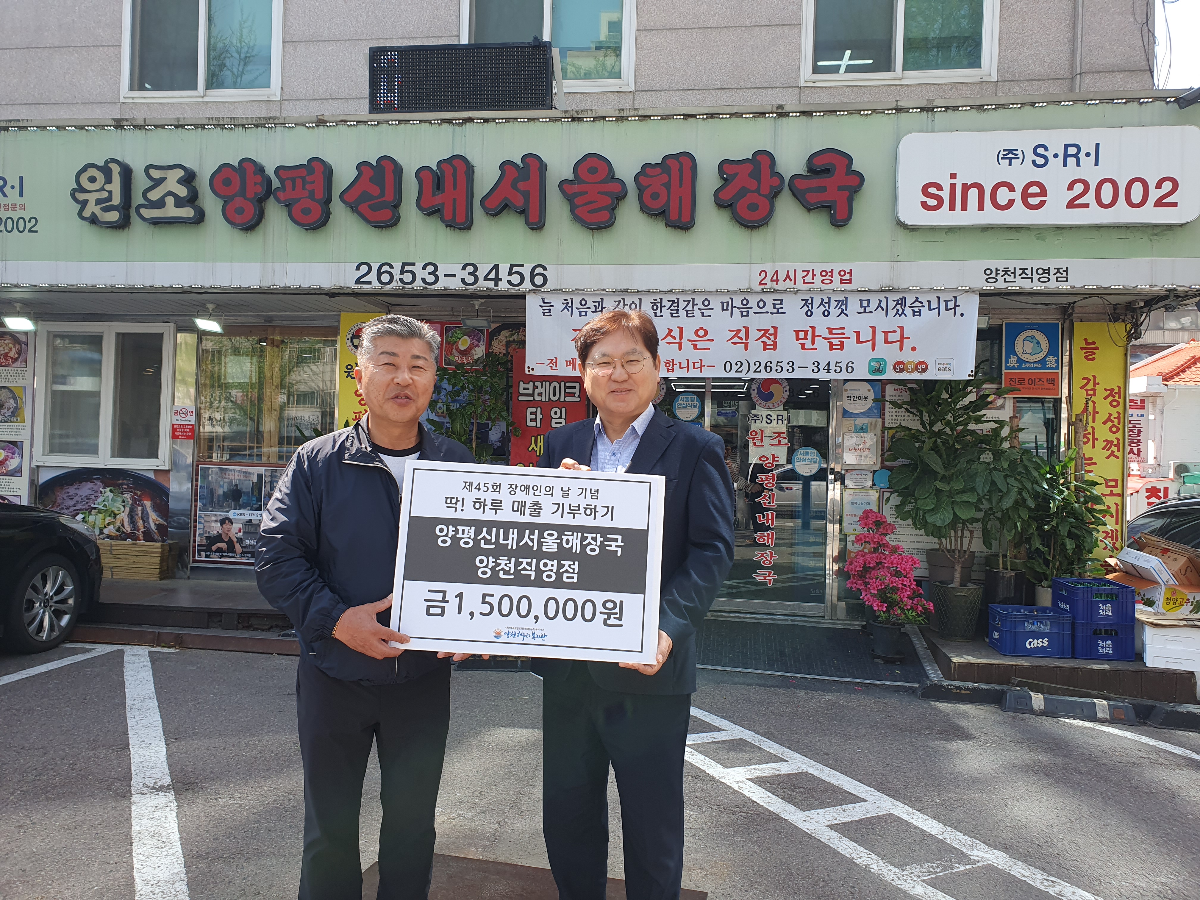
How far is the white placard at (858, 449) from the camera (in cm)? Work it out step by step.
Endpoints: (843, 450), (878, 450)
Physical span ≈ 28.0 cm
Apparent span = 878 - 843 = 35 px
Focal length ≈ 900 px
Depth = focal length × physical span / apparent span = 900 × 28.0 / 35 = 720.0 cm
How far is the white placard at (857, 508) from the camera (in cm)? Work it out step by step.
Endpoints: (855, 489), (855, 533)
Physical span ≈ 35.2 cm
Apparent span = 533 - 489 = 44 px
Depth = focal length × physical span / apparent span = 900 × 35.2 / 44 = 720.0 cm
